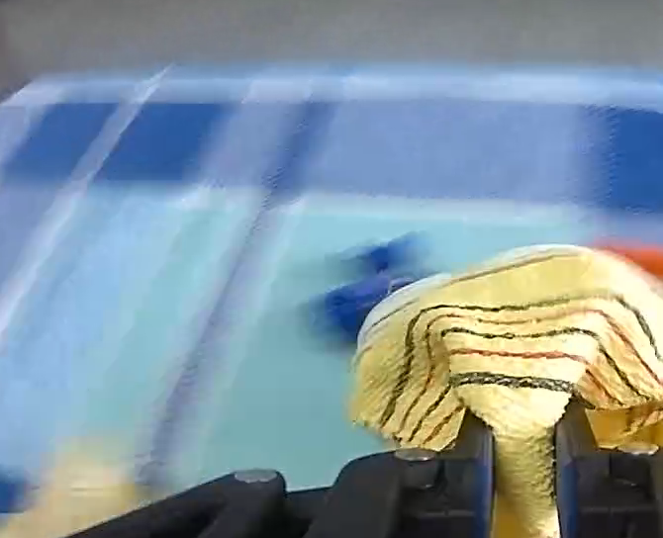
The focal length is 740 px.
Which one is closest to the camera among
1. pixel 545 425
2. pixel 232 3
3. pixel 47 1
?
pixel 545 425

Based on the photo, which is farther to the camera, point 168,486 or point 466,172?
point 466,172

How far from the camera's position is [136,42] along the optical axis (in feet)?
4.033

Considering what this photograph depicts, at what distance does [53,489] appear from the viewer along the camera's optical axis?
23.4 centimetres

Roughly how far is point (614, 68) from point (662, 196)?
0.756 meters

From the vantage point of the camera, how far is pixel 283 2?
119.9cm

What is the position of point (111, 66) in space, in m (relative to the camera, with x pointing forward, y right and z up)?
(1.192, -0.389, 0.333)

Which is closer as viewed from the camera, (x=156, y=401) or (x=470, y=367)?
(x=470, y=367)

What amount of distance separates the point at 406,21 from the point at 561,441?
106.4cm

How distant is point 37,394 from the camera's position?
26.4cm

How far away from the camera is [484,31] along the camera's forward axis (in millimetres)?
1037

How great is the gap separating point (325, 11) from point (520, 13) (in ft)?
1.045

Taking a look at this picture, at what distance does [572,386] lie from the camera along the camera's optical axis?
0.124 m

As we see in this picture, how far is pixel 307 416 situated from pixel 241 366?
32 mm

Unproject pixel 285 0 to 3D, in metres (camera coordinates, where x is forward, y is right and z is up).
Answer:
(1.204, -0.094, 0.451)

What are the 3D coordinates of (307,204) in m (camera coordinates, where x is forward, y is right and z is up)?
(0.298, -0.010, 0.026)

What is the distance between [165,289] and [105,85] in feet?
0.553

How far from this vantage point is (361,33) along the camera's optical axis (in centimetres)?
109.5

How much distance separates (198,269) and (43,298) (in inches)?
2.85

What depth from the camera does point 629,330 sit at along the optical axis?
12.9 centimetres

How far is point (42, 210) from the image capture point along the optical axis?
0.334 m

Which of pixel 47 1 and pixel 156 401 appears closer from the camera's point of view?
pixel 156 401

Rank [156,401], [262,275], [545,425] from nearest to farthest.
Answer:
1. [545,425]
2. [156,401]
3. [262,275]
